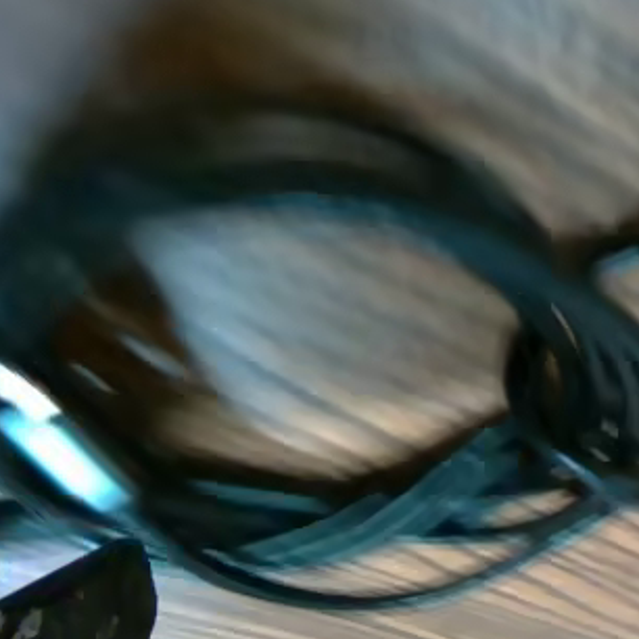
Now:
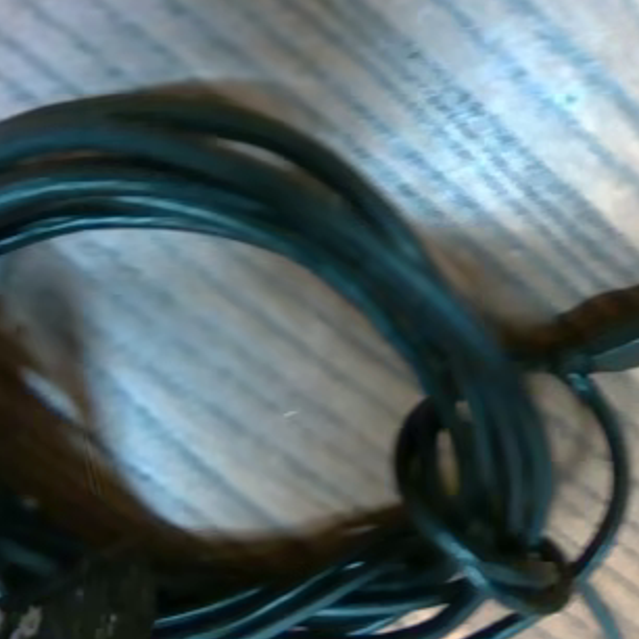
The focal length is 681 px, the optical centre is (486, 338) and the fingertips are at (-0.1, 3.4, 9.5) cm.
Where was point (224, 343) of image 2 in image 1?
[311, 286]
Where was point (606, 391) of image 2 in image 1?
out of view
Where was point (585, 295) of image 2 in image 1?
out of view
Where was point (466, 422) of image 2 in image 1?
[573, 349]
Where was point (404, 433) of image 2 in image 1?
[511, 357]
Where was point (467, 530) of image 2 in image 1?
[582, 442]
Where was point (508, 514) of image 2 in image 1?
[628, 427]
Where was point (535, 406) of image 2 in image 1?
[628, 293]
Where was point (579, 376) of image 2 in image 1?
out of view
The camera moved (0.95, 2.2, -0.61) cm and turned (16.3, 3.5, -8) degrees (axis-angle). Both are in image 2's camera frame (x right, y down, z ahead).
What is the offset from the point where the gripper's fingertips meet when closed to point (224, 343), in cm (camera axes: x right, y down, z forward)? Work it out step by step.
In image 1: (311, 286)
Lens distortion: small
Without the rotation = (311, 286) rotated by (-16.3, -3.5, 8) degrees = (258, 454)
Disparity in y = 454 - 343 = 111 px
Pixels from centre = 454 - 338 = 116 px
Depth = (focal length * move down - pixels from centre * move ahead) / disparity = (681 * 2.2 - 116 * (-0.61)) / 111 = (1498.2 - (-70.76)) / 111 = 1568.96 / 111 = 14.1 cm
Right of the camera = (x - centre x) * depth / focal length = (224 - 486) * 14.1 / 681 = -5.4 cm
Down from the camera = (y - centre y) * depth / focal length = (343 - 338) * 14.1 / 681 = 0.1 cm
Offset = (right, down, depth) - fingertips = (-5.4, 0.1, 14.1) - (-0.1, 3.4, 9.5) = (-5.3, -3.3, 4.6) cm
If I closed now, would that point be between the fingertips? no
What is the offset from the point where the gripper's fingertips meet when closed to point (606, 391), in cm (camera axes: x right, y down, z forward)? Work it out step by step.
In image 1: out of view, so can't triangulate
Depth ~ 16.6 cm
Right of the camera = (x - centre x) * depth / focal length = (606 - 486) * 16.6 / 681 = 2.9 cm
Down from the camera = (y - centre y) * depth / focal length = (391 - 338) * 16.6 / 681 = 1.3 cm
Offset = (right, down, depth) - fingertips = (2.9, 1.3, 16.6) - (-0.1, 3.4, 9.5) = (3.0, -2.1, 7.1) cm
If I closed now, would that point be between the fingertips? no
